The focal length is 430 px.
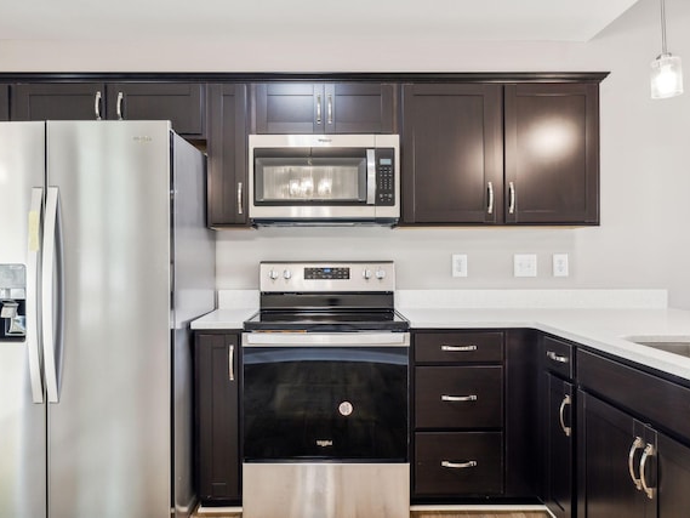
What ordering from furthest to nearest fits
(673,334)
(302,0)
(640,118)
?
(640,118) > (302,0) > (673,334)

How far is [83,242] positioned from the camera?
67.1 inches

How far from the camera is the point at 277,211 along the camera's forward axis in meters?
2.18

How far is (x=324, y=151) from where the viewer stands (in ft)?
7.19

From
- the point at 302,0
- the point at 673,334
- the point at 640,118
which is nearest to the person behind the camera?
the point at 673,334

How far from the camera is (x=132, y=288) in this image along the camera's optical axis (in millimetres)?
1718

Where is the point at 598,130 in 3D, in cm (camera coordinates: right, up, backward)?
(131, 67, -229)

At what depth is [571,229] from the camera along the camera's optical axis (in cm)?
258

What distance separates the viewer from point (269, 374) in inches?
76.8

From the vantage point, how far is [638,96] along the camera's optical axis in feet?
8.34

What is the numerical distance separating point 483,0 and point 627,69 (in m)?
1.05

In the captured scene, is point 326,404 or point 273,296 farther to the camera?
point 273,296

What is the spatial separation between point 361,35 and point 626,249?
1971 mm

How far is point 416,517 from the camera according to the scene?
2029 mm

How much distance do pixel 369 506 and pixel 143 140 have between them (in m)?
1.85

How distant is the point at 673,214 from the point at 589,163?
705 millimetres

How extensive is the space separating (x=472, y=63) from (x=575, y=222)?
109cm

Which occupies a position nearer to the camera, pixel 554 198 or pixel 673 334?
pixel 673 334

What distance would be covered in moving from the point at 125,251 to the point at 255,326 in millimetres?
623

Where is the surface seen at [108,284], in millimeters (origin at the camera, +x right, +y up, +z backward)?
(-947, -101, -1708)

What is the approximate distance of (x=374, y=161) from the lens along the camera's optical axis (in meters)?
2.18

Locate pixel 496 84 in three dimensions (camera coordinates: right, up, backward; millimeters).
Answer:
(784, 906, -2279)

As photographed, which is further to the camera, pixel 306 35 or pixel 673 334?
pixel 306 35
